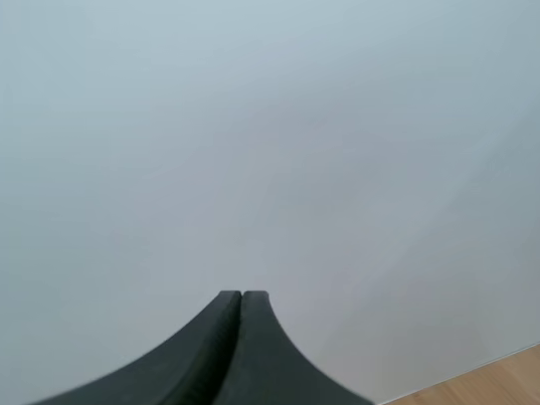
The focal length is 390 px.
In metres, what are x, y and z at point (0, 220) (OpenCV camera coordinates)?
(-0.230, 0.016, 0.341)

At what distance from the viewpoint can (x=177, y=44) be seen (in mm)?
310

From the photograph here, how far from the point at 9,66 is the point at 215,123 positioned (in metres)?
0.156

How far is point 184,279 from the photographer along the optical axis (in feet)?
1.319

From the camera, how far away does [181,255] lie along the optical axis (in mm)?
390

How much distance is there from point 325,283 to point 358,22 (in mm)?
269

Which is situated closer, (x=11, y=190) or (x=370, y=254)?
(x=11, y=190)

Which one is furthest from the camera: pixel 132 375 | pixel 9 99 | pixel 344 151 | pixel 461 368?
pixel 461 368

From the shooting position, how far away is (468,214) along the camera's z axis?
0.438 m

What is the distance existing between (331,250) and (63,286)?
26.9cm

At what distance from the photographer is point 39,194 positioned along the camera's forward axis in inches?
13.30

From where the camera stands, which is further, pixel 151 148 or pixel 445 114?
pixel 445 114

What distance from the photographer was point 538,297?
517mm

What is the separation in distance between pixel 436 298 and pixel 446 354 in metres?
0.106

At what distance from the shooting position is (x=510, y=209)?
44.7cm

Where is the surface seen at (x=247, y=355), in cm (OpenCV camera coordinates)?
(-0.4, 3.0, 7.7)

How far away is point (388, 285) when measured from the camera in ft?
1.505

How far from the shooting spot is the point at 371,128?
0.371 m

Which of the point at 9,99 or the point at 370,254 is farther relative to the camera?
the point at 370,254

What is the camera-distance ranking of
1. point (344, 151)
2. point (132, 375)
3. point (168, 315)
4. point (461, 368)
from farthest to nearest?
point (461, 368) > point (168, 315) > point (344, 151) > point (132, 375)

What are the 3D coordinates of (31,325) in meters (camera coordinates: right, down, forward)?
(-0.236, 0.122, 0.391)

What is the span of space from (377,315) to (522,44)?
33.0cm

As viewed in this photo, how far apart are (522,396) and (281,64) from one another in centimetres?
52.2
